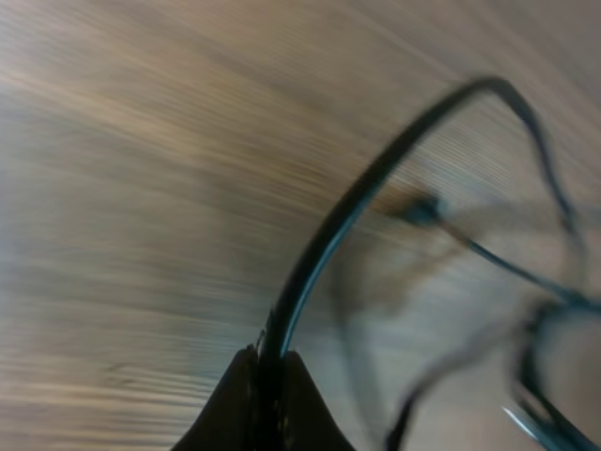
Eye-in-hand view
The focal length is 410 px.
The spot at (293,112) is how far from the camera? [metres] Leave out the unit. 0.216
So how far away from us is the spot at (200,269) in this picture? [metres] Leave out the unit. 0.221
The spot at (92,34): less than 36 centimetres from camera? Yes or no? Yes.
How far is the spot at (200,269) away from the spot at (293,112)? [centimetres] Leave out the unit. 9.9
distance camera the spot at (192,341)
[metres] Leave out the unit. 0.235
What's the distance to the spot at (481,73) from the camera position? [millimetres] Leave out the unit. 265
